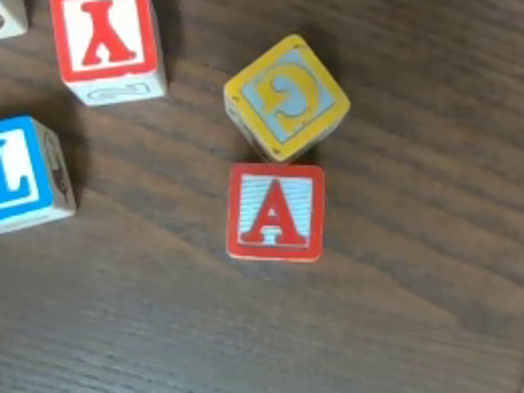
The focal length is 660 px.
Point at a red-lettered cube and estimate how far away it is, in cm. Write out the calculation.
Pixel: (105, 21)
Edge pixels: (57, 50), (158, 35)
Span in pixels = √((158 − 57)² + (50 − 35)²) = 102 px
True span ≈ 3.2 cm
Distance from the camera = focal length × true span ÷ span in pixels = 660 × 3.2 ÷ 102 = 20.7 cm
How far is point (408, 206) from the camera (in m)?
0.240
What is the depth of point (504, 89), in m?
0.242
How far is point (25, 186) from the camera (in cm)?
20.2
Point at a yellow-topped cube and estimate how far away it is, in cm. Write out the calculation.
Pixel: (285, 97)
Edge pixels: (244, 132), (326, 71)
Span in pixels = √((326 − 244)² + (132 − 71)²) = 102 px
True span ≈ 3.3 cm
Distance from the camera = focal length × true span ÷ span in pixels = 660 × 3.3 ÷ 102 = 21.4 cm
